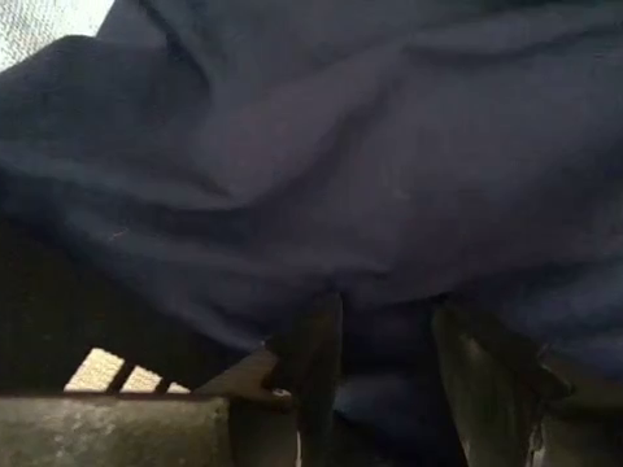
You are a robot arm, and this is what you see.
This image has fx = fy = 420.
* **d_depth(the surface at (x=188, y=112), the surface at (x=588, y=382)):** 48 millimetres
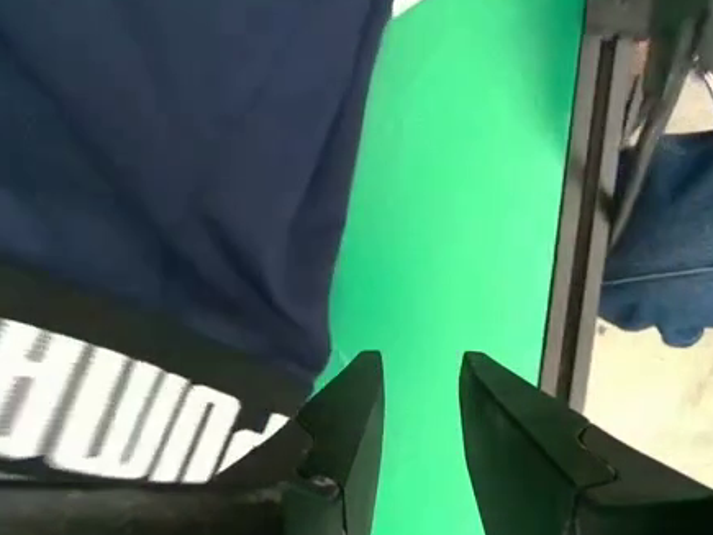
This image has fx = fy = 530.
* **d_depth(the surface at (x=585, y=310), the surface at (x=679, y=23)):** 36 millimetres
